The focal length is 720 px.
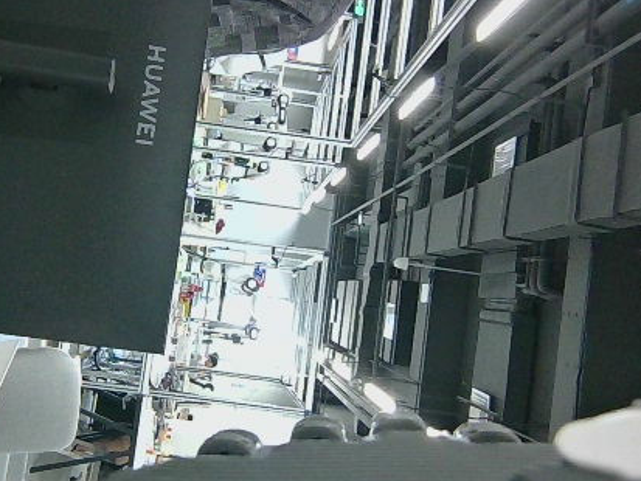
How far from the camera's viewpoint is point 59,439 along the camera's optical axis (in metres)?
1.299

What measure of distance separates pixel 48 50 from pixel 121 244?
0.204 m

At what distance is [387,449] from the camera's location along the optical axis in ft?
0.386

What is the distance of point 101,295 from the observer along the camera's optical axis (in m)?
0.735

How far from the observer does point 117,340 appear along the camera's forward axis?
0.740 metres

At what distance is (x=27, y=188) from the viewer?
0.730 m

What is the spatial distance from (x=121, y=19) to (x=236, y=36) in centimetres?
70.0

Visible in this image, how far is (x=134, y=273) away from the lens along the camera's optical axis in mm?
737

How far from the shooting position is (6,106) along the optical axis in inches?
28.74

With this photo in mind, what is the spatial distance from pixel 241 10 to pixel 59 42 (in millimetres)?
701

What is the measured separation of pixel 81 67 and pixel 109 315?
25.3 cm

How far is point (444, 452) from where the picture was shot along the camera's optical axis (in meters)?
0.118

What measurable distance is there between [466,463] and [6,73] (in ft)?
2.246

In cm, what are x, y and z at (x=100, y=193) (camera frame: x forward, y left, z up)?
(73.4, 22.9, 4.9)

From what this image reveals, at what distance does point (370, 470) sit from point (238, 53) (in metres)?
1.431

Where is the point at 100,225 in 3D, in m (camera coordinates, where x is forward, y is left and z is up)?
(0.734, 0.229, 0.015)

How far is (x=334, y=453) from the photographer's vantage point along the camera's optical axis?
0.115m

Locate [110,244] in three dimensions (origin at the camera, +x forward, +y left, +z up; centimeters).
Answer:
(73.5, 21.8, -0.4)
